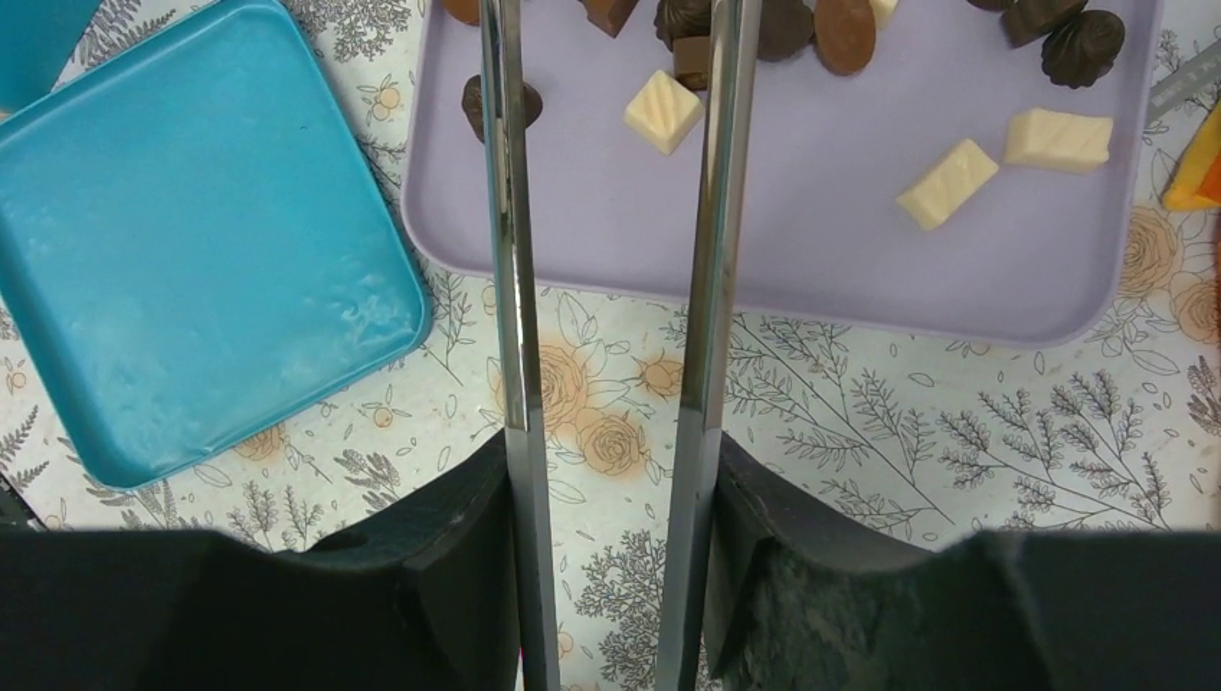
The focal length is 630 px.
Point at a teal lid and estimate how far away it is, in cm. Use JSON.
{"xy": [187, 259], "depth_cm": 29.5}
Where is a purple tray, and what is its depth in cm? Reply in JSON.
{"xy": [807, 259], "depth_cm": 27.3}
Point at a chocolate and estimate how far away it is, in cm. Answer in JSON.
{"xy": [663, 111], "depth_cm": 26.1}
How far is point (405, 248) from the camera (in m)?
0.281
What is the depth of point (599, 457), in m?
0.285
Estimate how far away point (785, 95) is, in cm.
27.3
